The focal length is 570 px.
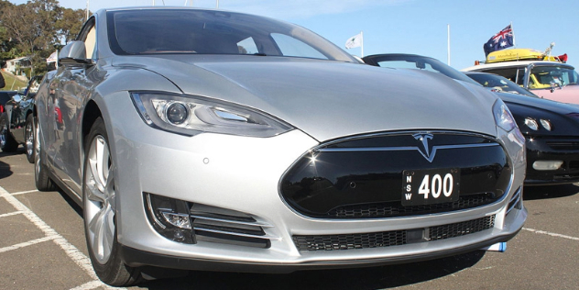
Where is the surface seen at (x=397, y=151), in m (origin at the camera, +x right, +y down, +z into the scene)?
(0.40, 0.03, 2.14)

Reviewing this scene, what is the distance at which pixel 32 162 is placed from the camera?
294 inches

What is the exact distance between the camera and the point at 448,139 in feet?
7.47

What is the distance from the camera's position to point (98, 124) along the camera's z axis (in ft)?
8.38

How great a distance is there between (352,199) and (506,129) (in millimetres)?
941

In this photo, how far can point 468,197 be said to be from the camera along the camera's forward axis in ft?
7.63

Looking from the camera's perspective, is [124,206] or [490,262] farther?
[490,262]

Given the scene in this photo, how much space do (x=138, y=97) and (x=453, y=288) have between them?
1623 mm

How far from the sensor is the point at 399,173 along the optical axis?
2.12 metres

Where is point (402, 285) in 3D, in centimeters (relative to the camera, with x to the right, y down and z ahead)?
(52, 65, 262)

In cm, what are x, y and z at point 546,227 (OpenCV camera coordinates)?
(175, 56, 387)

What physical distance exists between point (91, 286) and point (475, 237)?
1709 mm

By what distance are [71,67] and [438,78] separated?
2240 mm

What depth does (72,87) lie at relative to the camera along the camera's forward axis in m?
3.27

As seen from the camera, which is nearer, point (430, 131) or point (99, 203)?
point (430, 131)

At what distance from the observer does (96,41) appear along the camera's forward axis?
3305 mm

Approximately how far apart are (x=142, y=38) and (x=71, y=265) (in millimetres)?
1296

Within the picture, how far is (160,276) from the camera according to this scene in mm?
2324

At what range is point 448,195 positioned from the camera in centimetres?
223

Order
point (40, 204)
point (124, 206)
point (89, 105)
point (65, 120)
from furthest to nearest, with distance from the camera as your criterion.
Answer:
point (40, 204) → point (65, 120) → point (89, 105) → point (124, 206)

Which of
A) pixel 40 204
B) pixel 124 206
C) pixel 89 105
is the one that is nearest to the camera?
pixel 124 206

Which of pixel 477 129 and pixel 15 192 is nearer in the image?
pixel 477 129

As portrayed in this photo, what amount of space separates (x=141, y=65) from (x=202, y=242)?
986mm
